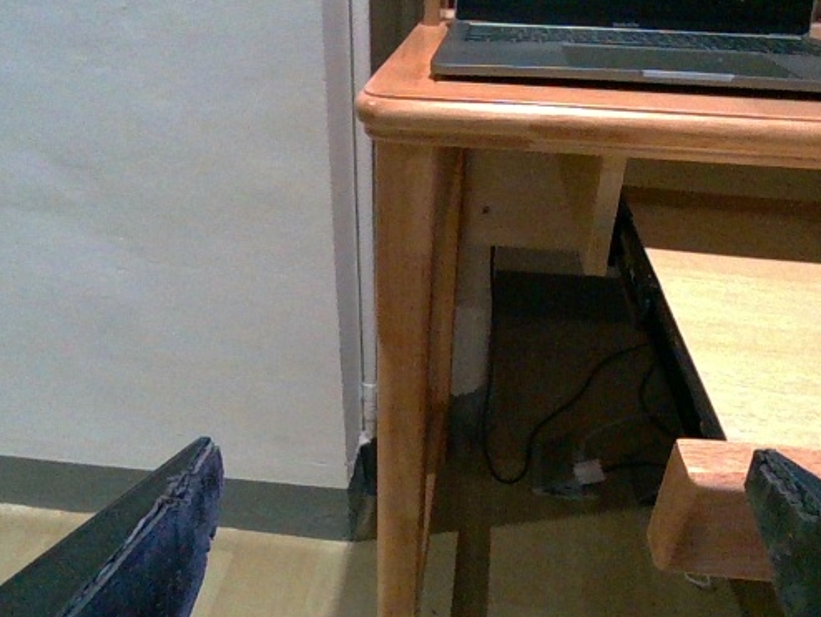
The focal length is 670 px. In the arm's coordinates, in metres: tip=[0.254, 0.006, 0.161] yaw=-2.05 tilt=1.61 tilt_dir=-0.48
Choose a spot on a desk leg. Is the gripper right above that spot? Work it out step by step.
Desk leg: pixel (404, 419)
Going straight down, the gripper lands: below the picture
Gap right in the picture ~ -0.014 m
Gap up in the picture ~ 0.325 m
Picture right, in the arm's axes = (cos(yaw), sin(yaw)) = (cos(-2.05), sin(-2.05)) = (-0.461, -0.887)
Picture up, in the arm's axes = (-sin(yaw), cos(yaw)) = (0.887, -0.461)
Move = gap right * picture right + gap up * picture up = -0.014 * (-0.461, -0.887) + 0.325 * (0.887, -0.461) = (0.295, -0.137) m
Goal = tip + move = (0.254, 0.006) + (0.295, -0.137) = (0.549, -0.131) m
Length of the move = sqrt(0.295**2 + (-0.137)**2) = 0.325 m
Lined up (within 0.02 m)? 0.325 >= 0.02, so no
